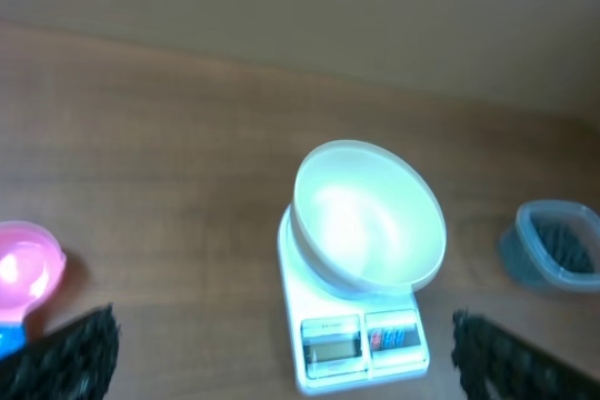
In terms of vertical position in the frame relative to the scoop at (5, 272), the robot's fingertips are further down.
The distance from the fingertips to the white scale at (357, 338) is 11.9 inches.
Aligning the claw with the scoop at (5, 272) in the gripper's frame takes 10.0 inches left and 4.9 inches down.
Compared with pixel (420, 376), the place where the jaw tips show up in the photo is higher.
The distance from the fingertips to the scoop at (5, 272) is 13.3 inches.
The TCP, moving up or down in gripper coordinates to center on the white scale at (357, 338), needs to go 8.6 inches down.
